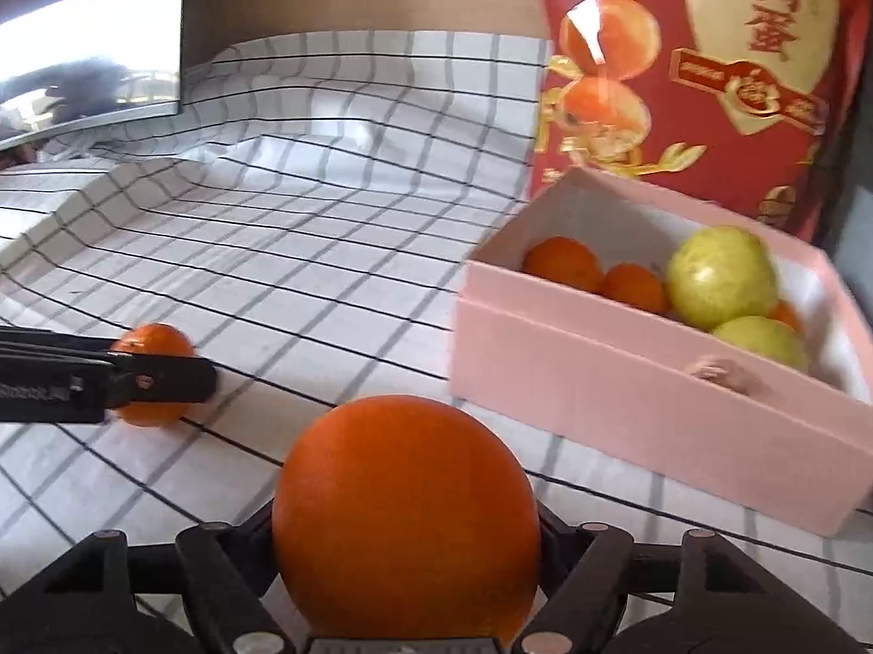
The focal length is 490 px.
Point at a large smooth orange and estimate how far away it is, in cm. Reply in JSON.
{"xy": [405, 502], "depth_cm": 9.2}
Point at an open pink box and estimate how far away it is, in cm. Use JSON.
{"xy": [627, 391], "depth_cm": 17.0}
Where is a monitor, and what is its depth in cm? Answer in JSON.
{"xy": [77, 44], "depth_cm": 41.5}
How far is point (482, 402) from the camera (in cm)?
21.3
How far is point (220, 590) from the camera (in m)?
0.068
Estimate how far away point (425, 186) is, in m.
0.432
